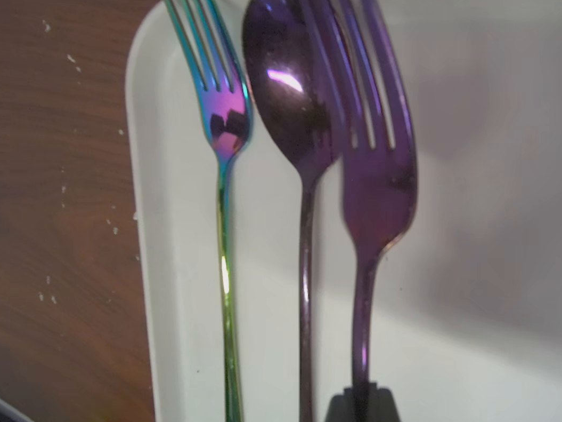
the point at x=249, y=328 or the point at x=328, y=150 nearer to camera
point at x=328, y=150
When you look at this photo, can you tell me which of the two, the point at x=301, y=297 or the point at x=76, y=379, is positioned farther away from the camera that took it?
point at x=76, y=379
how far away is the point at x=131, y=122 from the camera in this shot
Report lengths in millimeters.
157
